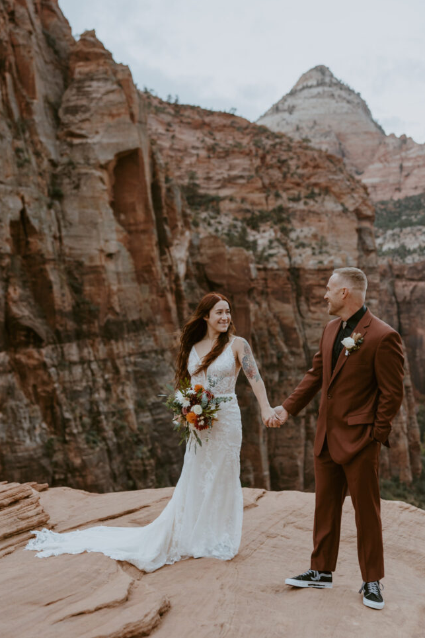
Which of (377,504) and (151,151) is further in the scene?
(151,151)

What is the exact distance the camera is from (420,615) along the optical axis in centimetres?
374

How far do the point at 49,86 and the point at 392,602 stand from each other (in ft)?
66.2

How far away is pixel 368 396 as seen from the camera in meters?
3.89

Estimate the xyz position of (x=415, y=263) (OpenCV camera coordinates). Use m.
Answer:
(18.99, -5.23, 51.05)

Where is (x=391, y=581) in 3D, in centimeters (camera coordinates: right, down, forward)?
(146, 213, 443)

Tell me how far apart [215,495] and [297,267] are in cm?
2923

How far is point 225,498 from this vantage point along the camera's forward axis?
16.0ft

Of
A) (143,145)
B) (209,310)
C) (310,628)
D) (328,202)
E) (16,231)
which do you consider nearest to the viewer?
(310,628)

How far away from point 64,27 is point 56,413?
14.5 metres

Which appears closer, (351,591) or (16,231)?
(351,591)

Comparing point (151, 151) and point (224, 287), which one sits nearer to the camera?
point (151, 151)

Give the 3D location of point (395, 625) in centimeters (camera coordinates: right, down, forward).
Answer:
(119, 199, 354)

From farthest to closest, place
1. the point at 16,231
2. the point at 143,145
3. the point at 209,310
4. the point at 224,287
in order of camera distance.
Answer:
the point at 224,287, the point at 143,145, the point at 16,231, the point at 209,310

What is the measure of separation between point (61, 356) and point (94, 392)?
5.56 ft

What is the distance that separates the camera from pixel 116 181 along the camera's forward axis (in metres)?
20.3

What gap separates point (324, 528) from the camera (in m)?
4.10

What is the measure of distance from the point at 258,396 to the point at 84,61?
62.6 ft

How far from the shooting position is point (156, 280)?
69.9ft

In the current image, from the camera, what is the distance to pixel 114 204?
20.3m

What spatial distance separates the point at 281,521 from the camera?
5827 mm

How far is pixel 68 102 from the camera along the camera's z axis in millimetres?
19412

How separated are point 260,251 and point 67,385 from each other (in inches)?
721
